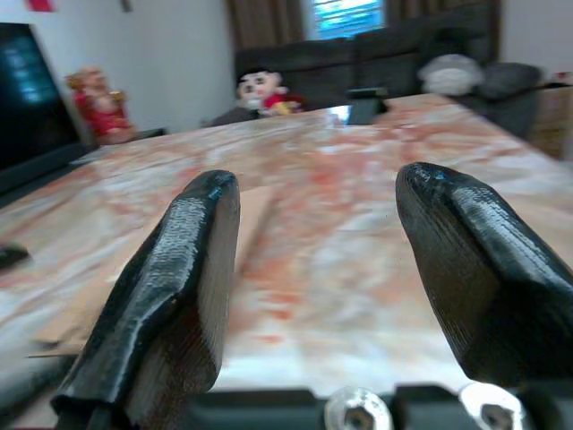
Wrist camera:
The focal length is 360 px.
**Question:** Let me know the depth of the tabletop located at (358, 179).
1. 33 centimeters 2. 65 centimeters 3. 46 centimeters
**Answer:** 3. 46 centimeters

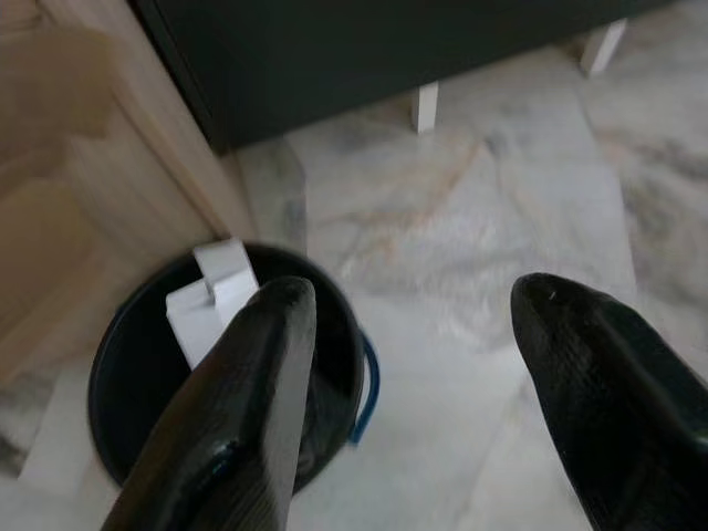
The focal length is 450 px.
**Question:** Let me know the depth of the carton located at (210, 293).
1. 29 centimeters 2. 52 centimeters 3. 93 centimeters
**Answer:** 2. 52 centimeters

